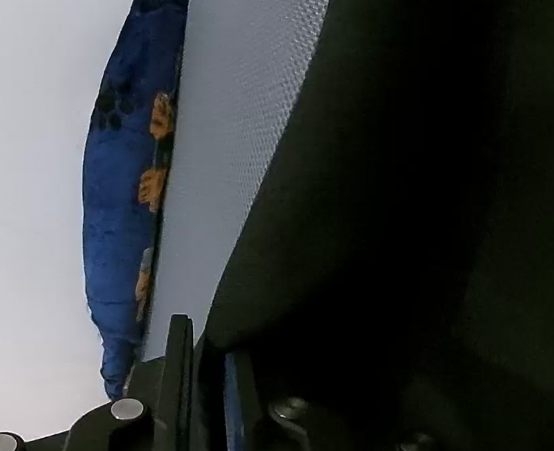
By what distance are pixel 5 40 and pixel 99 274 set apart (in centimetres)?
37.4

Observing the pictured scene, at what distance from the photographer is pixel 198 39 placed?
38.3cm

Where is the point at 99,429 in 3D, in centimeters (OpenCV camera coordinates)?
(-3.2, 3.9, 6.6)

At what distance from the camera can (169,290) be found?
0.519m

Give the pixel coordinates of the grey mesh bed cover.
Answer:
[258, 1]

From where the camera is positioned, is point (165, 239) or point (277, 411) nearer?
point (277, 411)

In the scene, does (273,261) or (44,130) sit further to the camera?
(44,130)

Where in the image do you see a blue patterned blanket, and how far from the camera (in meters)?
(131, 183), 0.500 meters

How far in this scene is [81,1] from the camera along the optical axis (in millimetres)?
406

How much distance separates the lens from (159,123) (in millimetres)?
463

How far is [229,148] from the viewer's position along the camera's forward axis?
0.315 meters

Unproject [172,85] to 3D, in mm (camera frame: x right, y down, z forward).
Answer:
(-117, -163, 446)

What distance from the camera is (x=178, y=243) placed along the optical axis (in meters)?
0.473

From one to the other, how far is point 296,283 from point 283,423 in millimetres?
38

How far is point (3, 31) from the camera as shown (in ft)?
1.275

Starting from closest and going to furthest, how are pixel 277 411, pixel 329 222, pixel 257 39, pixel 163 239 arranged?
pixel 277 411, pixel 329 222, pixel 257 39, pixel 163 239

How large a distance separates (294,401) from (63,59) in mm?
526

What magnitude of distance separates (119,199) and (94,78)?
0.555 feet

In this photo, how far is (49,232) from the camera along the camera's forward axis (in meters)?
0.614
